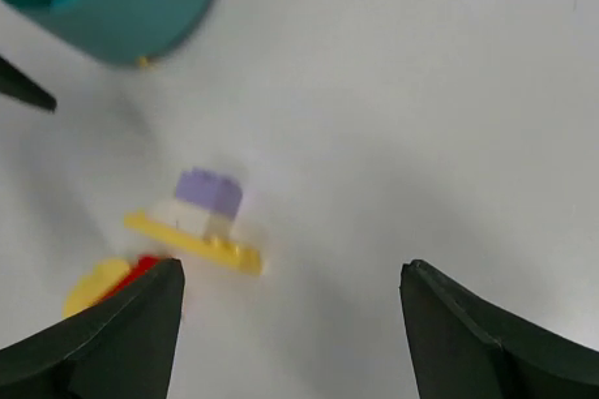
Operator: If this photo were printed as a transparency, would the teal bowl located at <144, 3> appear on the left or right when viewed face-down?
Robot: Right
Operator: Suppose a fan blew on the teal bowl located at <144, 3> from the side that faces away from the centre of the picture. Which way would it get pushed, left or right?
Robot: Right
